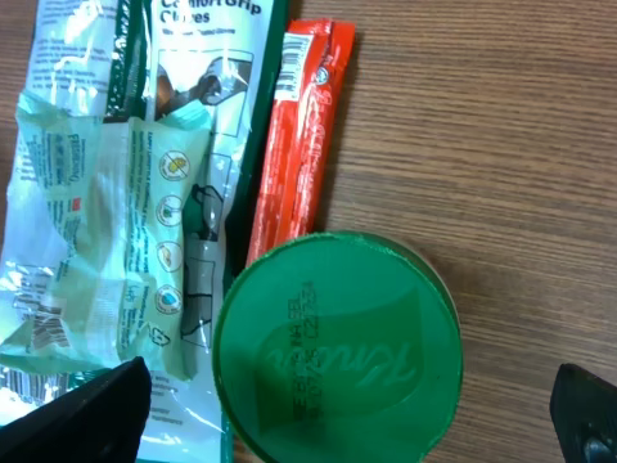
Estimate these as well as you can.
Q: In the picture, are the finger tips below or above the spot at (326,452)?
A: above
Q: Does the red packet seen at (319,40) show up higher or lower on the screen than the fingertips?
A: higher
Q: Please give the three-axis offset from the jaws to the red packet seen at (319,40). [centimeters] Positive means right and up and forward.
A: (-1.5, +7.1, +13.4)
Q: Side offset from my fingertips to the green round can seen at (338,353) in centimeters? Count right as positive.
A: -0.3
